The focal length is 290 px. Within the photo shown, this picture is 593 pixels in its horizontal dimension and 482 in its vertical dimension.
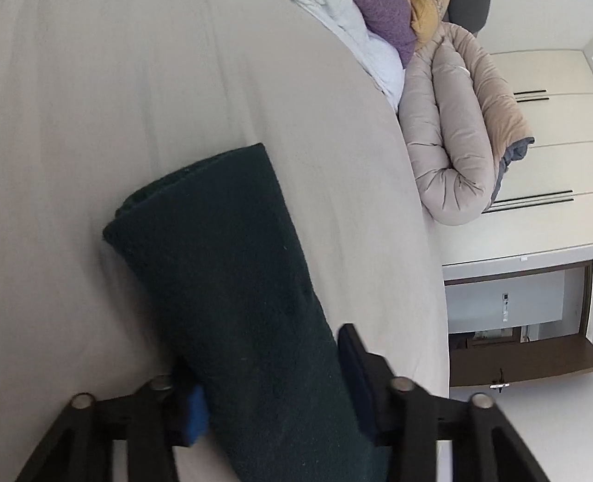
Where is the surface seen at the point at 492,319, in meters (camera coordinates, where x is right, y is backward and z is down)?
(2.674, -3.094, 1.010)

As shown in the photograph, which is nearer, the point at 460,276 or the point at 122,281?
the point at 122,281

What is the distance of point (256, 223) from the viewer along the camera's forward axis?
0.14 metres

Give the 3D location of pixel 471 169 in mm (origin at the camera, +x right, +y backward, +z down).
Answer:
(515, -707, -215)

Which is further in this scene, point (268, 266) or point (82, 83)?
point (268, 266)

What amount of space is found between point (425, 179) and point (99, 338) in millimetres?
862

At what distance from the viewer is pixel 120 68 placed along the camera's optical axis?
0.276 ft

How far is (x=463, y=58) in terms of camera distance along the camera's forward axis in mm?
703

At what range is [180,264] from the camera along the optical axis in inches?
3.61

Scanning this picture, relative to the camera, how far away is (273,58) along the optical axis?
0.19 m

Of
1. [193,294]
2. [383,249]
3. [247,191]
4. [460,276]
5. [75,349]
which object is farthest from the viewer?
[460,276]

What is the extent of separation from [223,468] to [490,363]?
108.61 inches

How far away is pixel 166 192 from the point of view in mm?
93

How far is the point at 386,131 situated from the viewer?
0.54 meters

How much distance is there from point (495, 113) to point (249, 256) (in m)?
0.94

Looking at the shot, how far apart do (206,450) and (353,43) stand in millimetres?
628

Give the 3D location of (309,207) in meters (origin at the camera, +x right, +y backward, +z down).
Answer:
(0.009, -0.200, -0.023)

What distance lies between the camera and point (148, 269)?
0.08m

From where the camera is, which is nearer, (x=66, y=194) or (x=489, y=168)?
(x=66, y=194)

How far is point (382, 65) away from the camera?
593 mm

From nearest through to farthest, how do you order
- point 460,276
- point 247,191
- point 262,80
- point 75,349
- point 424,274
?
point 75,349
point 247,191
point 262,80
point 424,274
point 460,276

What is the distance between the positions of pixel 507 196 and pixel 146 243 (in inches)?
97.35

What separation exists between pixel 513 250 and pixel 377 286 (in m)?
2.23
